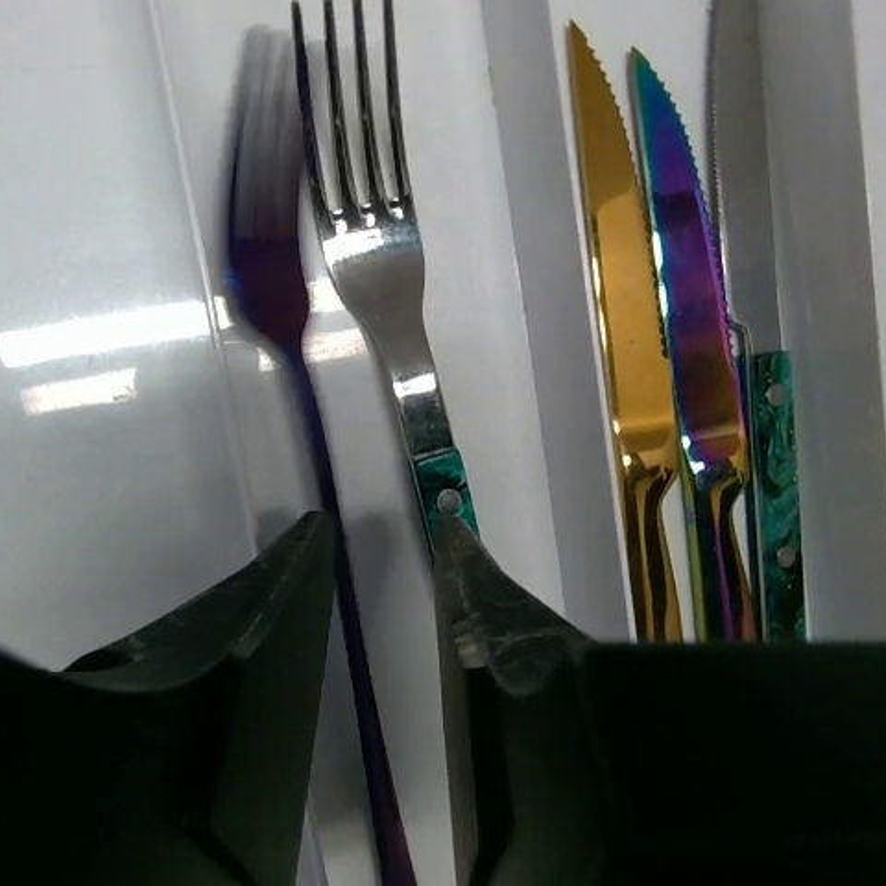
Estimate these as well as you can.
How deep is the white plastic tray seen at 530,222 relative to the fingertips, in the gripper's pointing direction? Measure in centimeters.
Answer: About 7.3cm.
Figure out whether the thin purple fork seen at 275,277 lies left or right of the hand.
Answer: Left.
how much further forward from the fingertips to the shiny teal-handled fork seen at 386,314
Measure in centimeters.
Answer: About 5.4cm.
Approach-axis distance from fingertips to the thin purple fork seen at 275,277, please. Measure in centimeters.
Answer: About 5.5cm.
